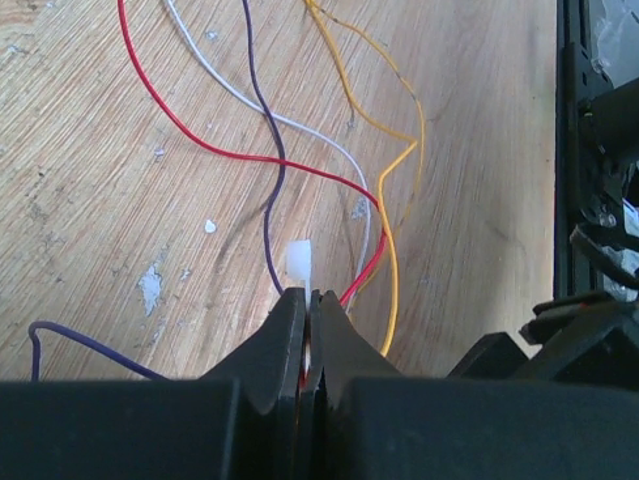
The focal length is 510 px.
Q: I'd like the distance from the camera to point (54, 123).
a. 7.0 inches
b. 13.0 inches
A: a.
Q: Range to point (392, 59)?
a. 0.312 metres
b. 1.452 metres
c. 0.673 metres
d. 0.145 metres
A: a.
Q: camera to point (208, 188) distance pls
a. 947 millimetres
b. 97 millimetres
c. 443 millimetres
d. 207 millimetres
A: d.
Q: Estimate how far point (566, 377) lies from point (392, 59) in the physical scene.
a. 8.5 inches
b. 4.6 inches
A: a.
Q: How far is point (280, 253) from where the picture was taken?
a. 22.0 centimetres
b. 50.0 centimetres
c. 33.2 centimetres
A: a.
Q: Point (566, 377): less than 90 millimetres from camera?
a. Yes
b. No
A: b.
